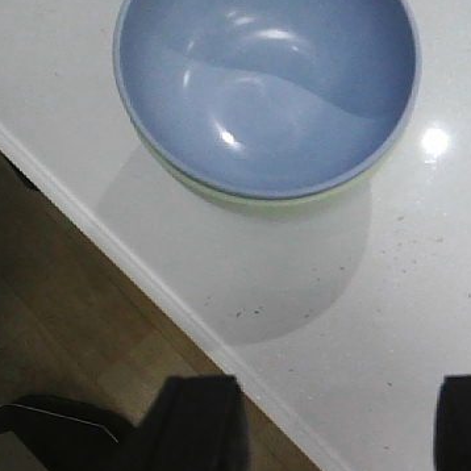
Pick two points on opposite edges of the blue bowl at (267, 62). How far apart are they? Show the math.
Actual size ≈ 13.3 cm
Edge pixels: (116, 74), (416, 74)
Size in pixels = 416 − 116 = 300 px
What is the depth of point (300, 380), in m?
0.311
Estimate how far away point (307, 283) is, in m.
0.329
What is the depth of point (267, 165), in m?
0.333
